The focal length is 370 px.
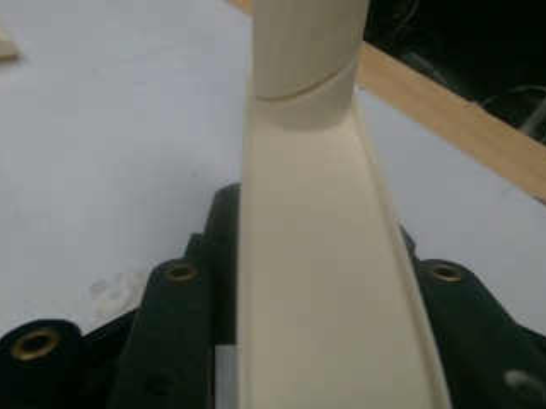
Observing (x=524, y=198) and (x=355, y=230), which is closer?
(x=355, y=230)

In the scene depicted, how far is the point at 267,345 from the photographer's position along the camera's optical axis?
6.4 cm

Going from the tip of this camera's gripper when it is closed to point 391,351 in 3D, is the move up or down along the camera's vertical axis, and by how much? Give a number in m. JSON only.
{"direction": "down", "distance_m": 0.018}

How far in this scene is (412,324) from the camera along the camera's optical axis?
0.214 feet

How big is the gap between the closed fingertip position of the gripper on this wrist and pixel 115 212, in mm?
106

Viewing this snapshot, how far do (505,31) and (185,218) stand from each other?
1.620 m

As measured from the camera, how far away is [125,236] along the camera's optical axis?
0.171m

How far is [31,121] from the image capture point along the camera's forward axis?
0.209 m

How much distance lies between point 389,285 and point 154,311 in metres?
0.043

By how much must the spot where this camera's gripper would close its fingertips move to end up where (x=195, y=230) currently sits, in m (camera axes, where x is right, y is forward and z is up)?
(-0.043, 0.066, -0.006)

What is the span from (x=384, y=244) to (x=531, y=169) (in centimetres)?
26.1

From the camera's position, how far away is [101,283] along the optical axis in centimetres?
15.5

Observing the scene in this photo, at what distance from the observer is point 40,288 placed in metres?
0.150

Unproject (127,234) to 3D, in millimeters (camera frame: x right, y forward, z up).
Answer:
(-69, 172, -14)

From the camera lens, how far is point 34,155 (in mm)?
194

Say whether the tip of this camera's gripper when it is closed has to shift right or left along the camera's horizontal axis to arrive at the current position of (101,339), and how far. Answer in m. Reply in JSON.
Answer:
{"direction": "left", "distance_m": 0.037}

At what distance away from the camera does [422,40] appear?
168.5 centimetres

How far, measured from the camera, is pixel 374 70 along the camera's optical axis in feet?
1.090

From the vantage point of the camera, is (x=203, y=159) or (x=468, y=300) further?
(x=203, y=159)

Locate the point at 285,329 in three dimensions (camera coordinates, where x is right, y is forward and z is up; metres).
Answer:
(0.002, 0.066, -0.022)

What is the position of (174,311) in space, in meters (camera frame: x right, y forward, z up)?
(-0.017, 0.063, -0.018)

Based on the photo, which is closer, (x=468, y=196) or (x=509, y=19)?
(x=468, y=196)

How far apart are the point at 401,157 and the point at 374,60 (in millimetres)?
153

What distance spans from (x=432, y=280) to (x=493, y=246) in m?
0.155

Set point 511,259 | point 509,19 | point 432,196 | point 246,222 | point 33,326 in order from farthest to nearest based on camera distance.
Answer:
point 509,19
point 432,196
point 511,259
point 246,222
point 33,326

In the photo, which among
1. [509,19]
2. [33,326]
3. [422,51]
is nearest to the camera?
[33,326]

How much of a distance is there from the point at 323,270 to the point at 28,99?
0.230 metres
